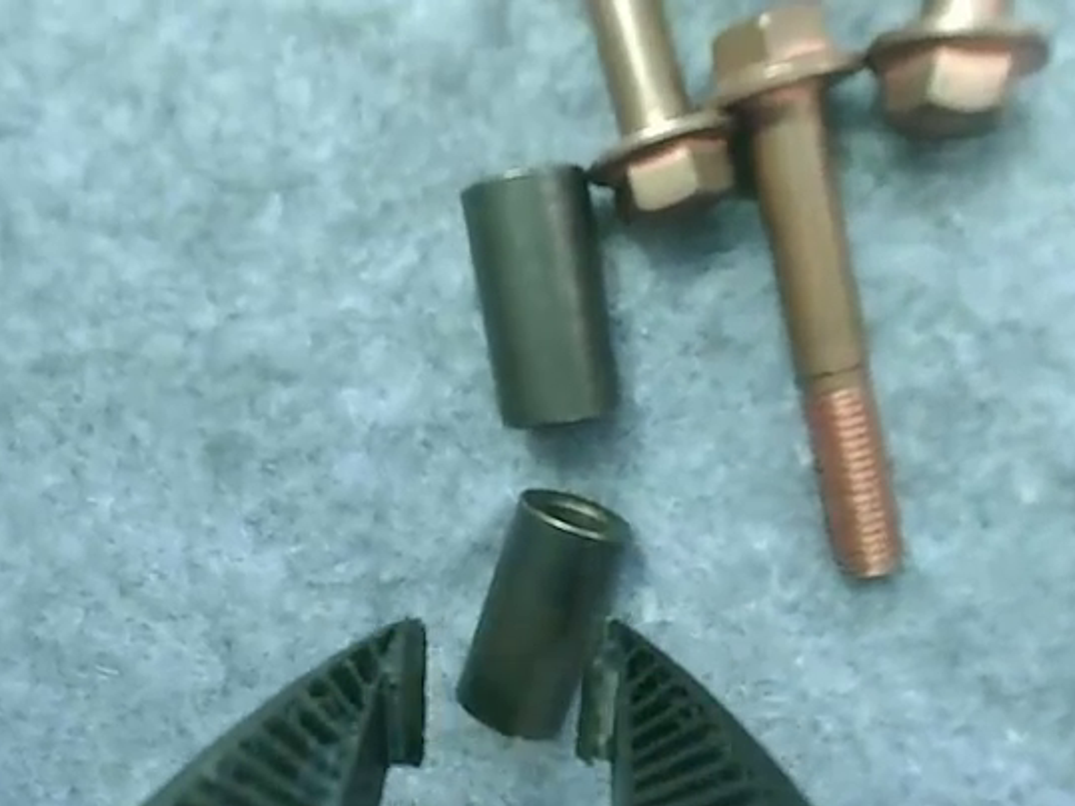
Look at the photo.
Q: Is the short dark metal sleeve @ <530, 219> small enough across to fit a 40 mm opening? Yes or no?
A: yes
